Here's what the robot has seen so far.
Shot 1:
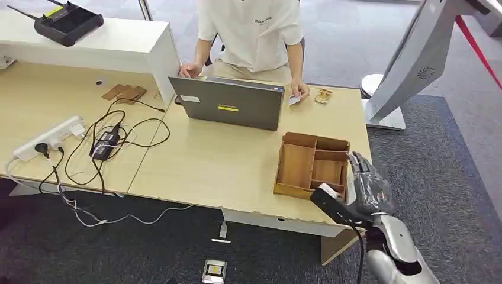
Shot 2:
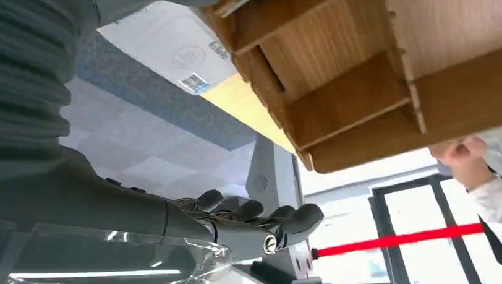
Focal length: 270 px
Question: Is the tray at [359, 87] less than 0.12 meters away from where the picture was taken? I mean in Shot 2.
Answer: nope

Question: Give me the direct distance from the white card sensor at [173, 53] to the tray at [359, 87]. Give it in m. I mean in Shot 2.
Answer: I'd say 0.17 meters.

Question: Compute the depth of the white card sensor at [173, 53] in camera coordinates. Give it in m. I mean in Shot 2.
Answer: Depth: 0.25 meters.

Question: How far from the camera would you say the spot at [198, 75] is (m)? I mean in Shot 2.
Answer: The spot at [198, 75] sits about 0.28 meters away.

